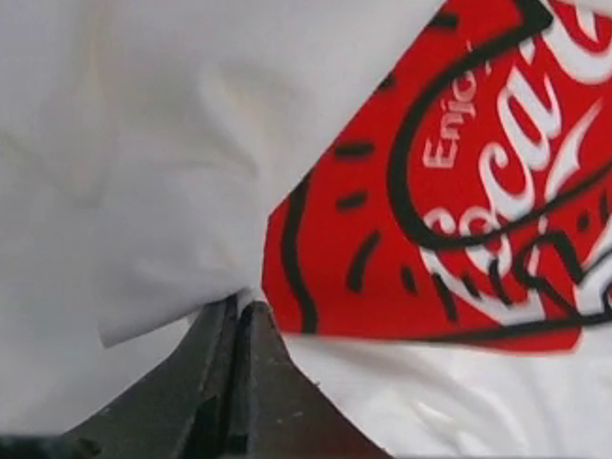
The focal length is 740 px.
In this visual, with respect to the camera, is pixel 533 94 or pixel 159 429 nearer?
pixel 159 429

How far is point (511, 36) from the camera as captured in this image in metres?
0.246

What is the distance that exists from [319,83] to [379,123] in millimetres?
52

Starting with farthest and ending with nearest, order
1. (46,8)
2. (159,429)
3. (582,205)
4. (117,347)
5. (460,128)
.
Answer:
1. (582,205)
2. (460,128)
3. (117,347)
4. (46,8)
5. (159,429)

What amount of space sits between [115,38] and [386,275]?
0.129m

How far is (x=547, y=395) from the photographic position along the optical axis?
0.357 metres

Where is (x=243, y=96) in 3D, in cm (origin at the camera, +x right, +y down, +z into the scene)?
(-1.6, -3.3, 18.4)

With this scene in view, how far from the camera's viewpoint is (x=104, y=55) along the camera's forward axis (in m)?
0.180

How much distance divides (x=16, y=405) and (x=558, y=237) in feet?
0.709

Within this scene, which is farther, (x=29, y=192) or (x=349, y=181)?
(x=349, y=181)

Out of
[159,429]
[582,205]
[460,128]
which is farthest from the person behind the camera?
[582,205]

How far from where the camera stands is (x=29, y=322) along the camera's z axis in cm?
20.5

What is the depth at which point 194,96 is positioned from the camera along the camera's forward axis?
0.595 ft

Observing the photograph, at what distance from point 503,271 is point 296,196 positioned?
109 mm

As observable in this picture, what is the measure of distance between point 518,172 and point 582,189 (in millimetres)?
40

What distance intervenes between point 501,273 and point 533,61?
8.6cm

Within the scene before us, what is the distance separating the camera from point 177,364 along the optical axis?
4.13 inches

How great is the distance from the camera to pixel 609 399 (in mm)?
389

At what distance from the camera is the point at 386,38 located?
18.7 cm

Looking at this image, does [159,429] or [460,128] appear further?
[460,128]

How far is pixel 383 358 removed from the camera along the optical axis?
278 mm

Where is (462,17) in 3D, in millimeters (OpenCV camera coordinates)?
(49, -66, 232)

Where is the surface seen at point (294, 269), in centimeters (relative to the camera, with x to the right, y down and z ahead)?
(-0.4, 1.3, 24.0)
